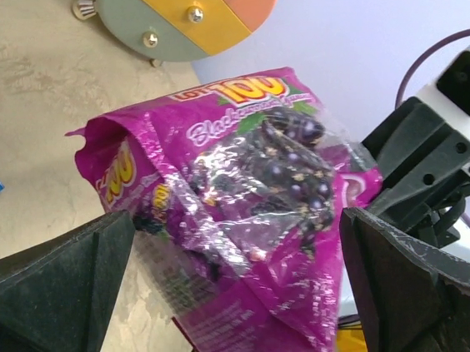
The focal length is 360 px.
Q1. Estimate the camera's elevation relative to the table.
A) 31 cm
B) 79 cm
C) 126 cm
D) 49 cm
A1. A)

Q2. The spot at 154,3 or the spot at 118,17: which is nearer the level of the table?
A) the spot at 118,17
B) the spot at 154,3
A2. A)

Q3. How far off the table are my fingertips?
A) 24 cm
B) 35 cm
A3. A)

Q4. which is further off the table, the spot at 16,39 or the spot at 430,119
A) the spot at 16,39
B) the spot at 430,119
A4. B)

